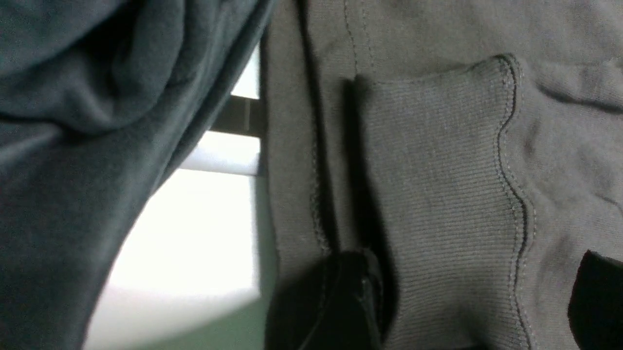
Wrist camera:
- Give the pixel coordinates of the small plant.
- not found
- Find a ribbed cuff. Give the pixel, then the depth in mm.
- (438, 184), 137 millimetres
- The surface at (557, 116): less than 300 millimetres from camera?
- yes
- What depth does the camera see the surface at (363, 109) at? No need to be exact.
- 135 millimetres
